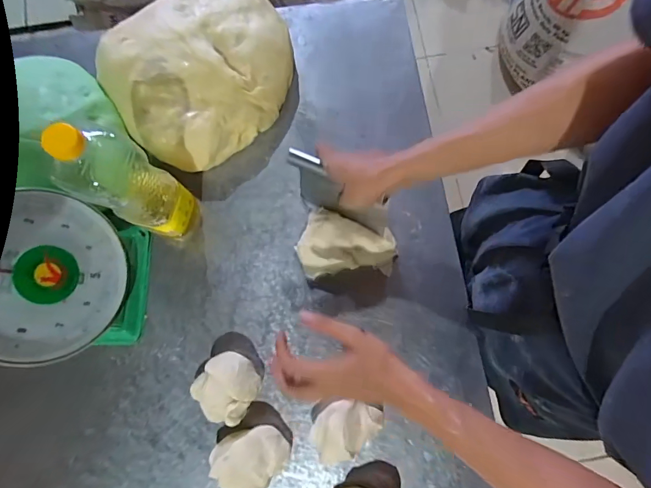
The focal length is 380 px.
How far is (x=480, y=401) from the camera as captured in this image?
1.757ft

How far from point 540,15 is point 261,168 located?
3.798ft

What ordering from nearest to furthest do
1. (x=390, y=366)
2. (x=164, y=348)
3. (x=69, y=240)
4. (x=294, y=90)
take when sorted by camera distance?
(x=390, y=366) < (x=69, y=240) < (x=164, y=348) < (x=294, y=90)

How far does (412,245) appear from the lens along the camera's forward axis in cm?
57.3

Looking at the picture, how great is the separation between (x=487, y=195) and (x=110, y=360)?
0.601 m

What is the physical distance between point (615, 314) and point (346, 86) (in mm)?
503

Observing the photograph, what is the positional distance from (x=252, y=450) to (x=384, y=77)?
1.978 feet

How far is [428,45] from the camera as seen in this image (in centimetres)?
149.4

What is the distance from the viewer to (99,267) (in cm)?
50.9

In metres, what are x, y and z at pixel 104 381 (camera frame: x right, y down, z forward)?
(-0.310, 0.193, 0.528)

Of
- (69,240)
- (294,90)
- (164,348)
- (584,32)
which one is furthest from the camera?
(584,32)

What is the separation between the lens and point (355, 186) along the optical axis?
1.404 ft

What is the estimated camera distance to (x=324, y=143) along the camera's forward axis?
602 millimetres

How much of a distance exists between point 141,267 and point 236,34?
0.365 m

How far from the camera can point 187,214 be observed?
537mm

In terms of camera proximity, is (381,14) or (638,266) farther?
(381,14)

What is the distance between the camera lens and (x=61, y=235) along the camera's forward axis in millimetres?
473

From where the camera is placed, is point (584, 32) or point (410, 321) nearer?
point (410, 321)

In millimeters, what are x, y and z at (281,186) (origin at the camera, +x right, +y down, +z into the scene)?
(-68, -91, 587)

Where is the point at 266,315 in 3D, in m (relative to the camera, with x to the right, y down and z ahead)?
(-0.087, 0.106, 0.556)

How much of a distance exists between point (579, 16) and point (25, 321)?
1.507 metres

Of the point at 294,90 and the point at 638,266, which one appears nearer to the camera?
the point at 638,266

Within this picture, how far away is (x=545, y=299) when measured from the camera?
384mm
